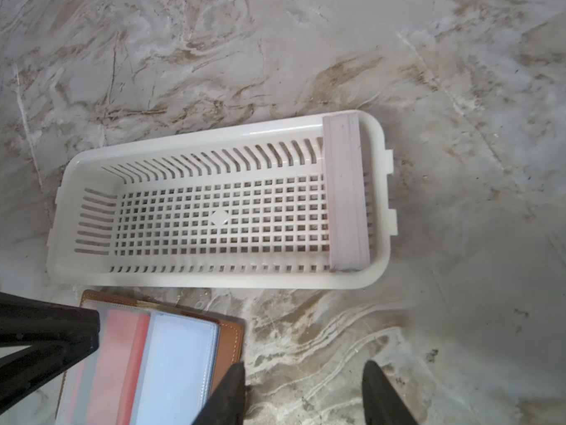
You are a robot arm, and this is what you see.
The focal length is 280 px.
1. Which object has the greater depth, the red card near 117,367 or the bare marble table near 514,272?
red card
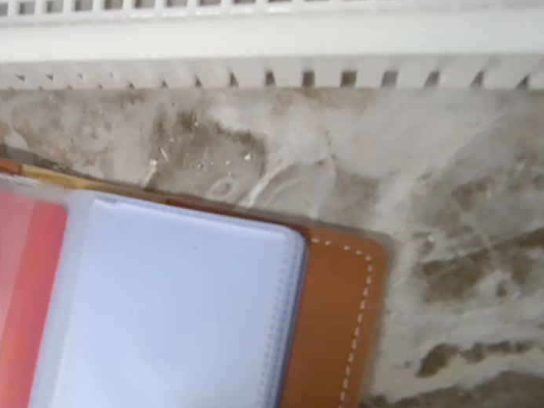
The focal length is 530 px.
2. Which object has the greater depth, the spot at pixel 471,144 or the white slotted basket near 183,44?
spot at pixel 471,144
